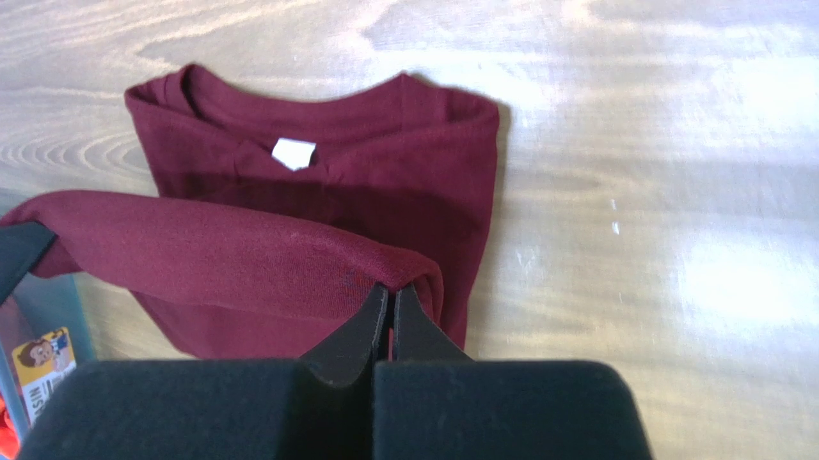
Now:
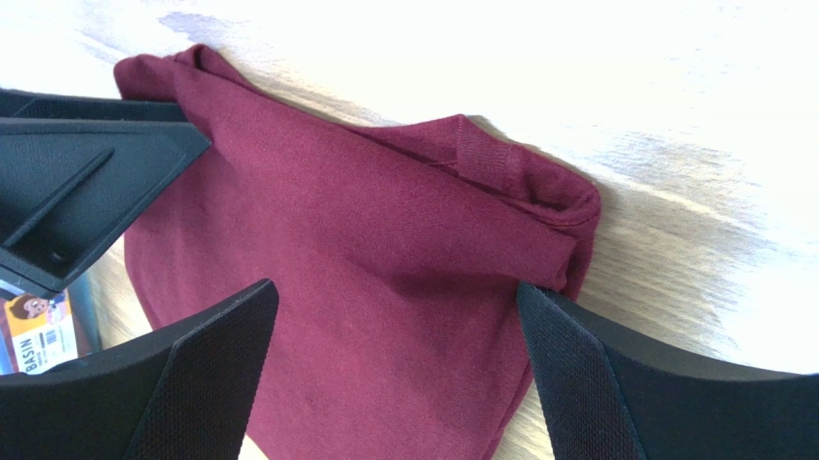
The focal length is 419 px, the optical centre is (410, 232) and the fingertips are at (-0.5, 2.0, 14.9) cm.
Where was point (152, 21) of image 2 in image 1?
[131, 57]
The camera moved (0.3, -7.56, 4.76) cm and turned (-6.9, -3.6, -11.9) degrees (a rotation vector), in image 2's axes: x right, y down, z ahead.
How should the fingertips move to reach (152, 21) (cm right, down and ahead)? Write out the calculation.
Match in image 1: (131, 57)
Lens distortion: small
With the camera's turn undone = (131, 57) rotated by (6.9, 3.6, 11.9) degrees = (198, -52)
Disparity in y = -52 − 21 = -73 px
Pixels from centre = -52 − 232 = -284 px
Depth = (focal length × move down − pixels from centre × move ahead) ÷ disparity = (419 × (-7.56) − (-284) × 4.76) ÷ (-73) = (-3167.64 − (-1351.84)) ÷ (-73) = -1815.8 ÷ (-73) = 24.9 cm
Right of the camera ≈ -15.5 cm
Down from the camera ≈ -12.7 cm
From the fingertips = (right, down, depth) − fingertips = (-15.5, -12.7, 24.9) − (-0.5, 2.0, 14.9) = (-15.0, -14.7, 10.0) cm
Between the fingers? no
